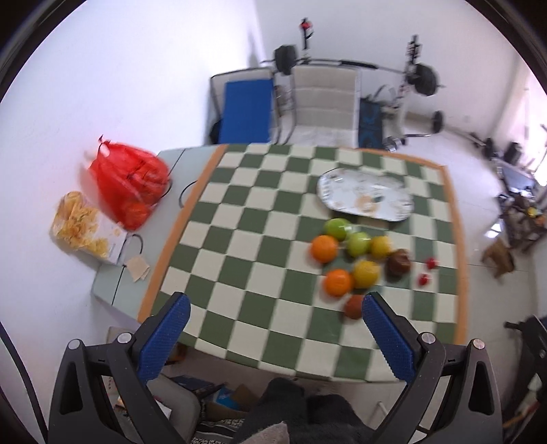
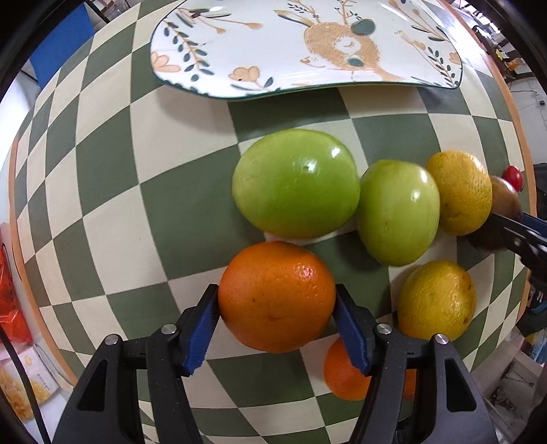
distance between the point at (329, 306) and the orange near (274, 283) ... 0.03 m
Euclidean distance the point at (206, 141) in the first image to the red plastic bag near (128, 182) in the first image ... 0.79 m
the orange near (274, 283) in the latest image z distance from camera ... 0.10 m
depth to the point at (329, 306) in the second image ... 0.10 m
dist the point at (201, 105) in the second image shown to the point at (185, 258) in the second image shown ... 0.13 m
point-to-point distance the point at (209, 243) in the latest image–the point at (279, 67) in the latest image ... 0.15 m
